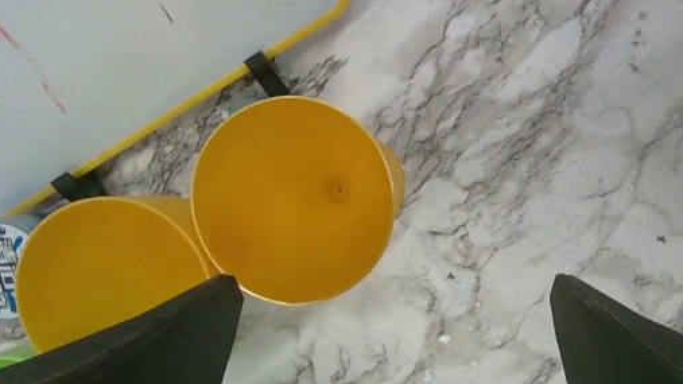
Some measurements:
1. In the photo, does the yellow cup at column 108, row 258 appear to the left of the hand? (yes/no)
yes
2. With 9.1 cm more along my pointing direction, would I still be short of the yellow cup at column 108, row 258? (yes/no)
no
